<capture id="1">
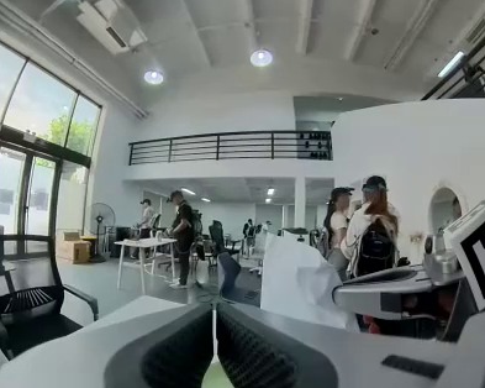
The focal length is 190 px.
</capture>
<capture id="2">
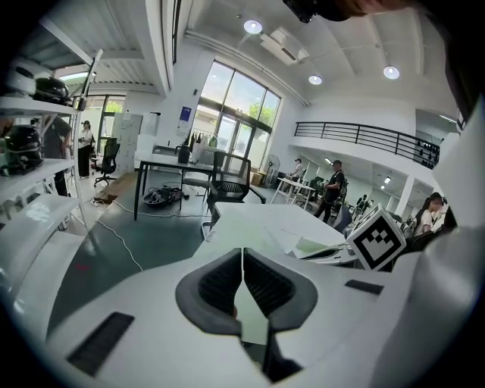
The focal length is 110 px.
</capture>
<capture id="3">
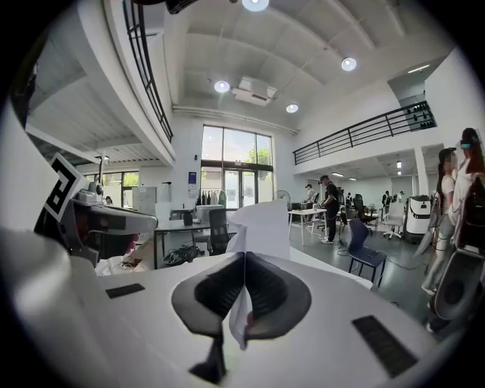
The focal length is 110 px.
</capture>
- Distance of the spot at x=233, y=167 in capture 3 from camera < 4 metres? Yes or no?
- No.
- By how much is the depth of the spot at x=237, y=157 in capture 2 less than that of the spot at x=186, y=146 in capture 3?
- 2.82 metres.
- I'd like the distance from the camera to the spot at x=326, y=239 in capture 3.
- 2.61 metres.
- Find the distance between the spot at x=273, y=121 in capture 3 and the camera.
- 5.47 metres.
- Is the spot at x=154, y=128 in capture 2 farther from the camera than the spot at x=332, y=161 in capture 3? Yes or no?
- No.
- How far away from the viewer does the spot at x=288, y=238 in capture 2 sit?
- 0.47 metres.
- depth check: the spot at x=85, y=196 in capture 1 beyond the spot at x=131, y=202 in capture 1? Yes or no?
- No.
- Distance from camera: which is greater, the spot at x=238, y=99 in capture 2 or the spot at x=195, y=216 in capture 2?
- The spot at x=238, y=99 in capture 2.
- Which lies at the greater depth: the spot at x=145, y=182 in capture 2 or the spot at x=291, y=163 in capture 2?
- The spot at x=291, y=163 in capture 2.
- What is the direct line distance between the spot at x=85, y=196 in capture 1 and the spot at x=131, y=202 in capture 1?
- 1.71 metres.
